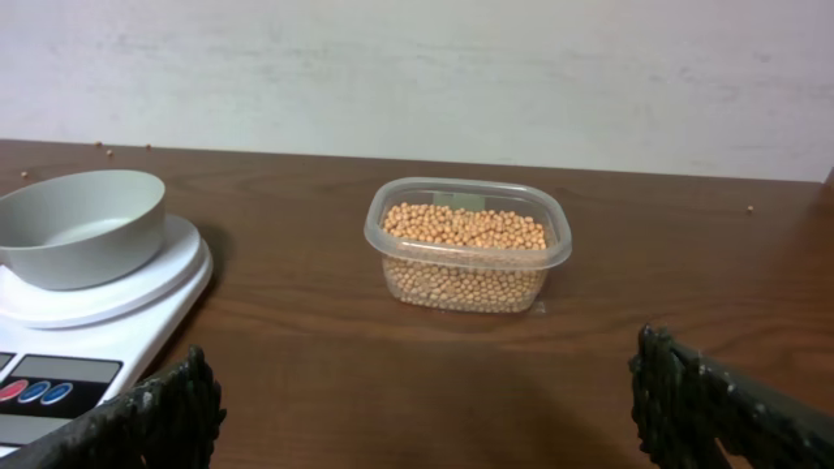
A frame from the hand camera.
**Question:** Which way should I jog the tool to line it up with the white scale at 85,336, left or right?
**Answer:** left

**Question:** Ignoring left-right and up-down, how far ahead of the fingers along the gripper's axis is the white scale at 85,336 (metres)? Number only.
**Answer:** 0.155

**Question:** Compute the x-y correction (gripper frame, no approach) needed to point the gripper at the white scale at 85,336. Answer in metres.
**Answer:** 0.222 to the left, then 0.110 down

